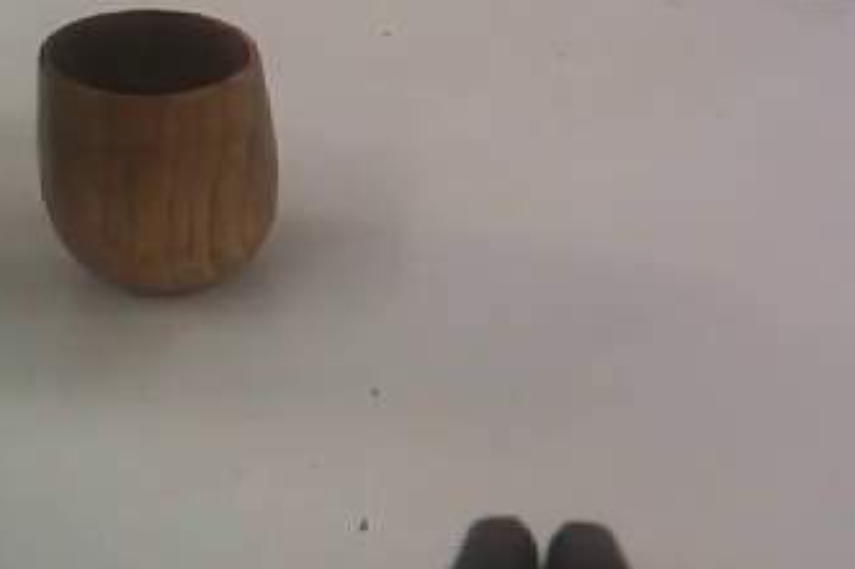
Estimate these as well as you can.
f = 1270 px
[INFO] required jaw opening for the wooden cup @ (155, 114): 3 inches
[INFO] the wooden cup @ (155, 114) depth from viewpoint: 16 inches
